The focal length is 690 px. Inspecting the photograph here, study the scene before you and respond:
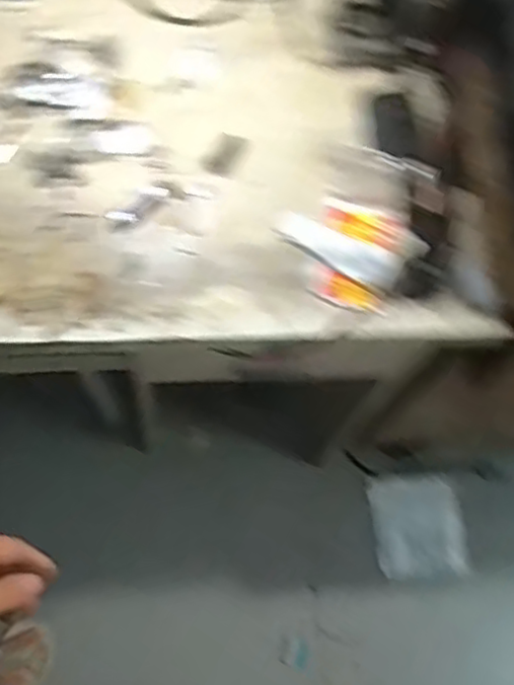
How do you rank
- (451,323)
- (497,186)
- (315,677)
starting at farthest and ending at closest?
(315,677) → (497,186) → (451,323)

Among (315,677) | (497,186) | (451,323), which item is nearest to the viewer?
(451,323)

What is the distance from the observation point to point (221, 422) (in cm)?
134.4

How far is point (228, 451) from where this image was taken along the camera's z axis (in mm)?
1342

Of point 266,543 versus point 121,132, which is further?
point 266,543

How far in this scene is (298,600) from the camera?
125.0cm

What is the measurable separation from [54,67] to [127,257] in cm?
22.7

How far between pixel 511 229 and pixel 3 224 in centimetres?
45.7

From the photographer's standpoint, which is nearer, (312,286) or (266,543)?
(312,286)

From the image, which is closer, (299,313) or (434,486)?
(299,313)

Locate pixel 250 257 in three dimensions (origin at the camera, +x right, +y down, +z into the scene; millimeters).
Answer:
(-7, -77, 625)

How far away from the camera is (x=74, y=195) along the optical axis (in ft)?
2.069

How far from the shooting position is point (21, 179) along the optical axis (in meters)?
0.629

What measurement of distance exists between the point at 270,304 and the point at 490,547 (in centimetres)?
84.1

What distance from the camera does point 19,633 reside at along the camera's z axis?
1.108 meters

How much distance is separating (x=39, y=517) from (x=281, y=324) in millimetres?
854

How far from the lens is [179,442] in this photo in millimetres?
1335

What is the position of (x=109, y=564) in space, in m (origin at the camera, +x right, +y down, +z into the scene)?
(-0.275, 0.412, 1.271)

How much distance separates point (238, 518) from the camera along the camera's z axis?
1.309 m

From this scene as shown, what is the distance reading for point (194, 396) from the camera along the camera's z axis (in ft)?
4.395

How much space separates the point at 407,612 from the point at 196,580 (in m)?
0.372

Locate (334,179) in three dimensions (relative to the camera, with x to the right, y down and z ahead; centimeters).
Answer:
(6.7, -14.7, 63.2)

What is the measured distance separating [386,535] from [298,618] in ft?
0.701
